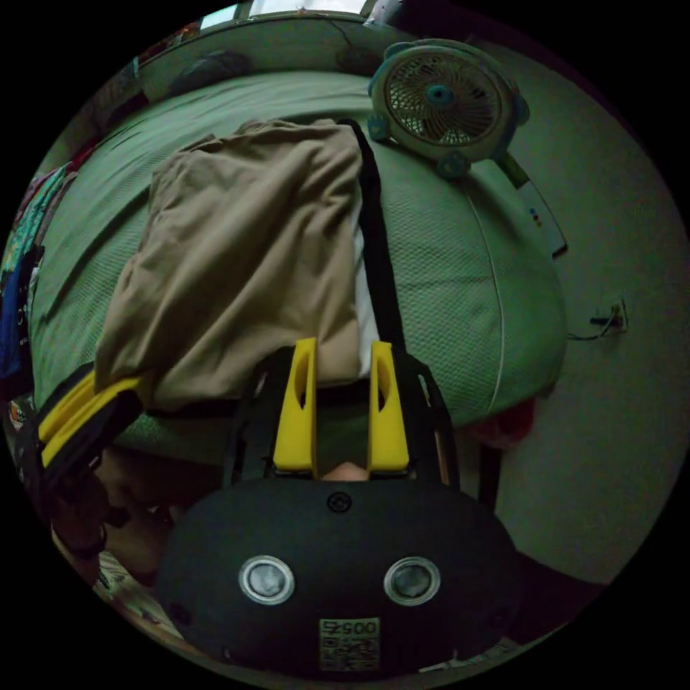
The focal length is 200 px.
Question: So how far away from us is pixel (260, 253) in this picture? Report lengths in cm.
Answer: 17 centimeters

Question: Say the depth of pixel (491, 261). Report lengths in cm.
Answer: 28 centimeters

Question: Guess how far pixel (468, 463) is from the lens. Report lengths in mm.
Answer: 849 millimeters

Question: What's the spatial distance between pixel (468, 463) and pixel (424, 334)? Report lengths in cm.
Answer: 102 centimeters

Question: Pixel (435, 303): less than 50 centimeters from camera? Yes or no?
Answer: yes

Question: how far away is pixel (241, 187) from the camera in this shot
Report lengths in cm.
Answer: 17 centimeters

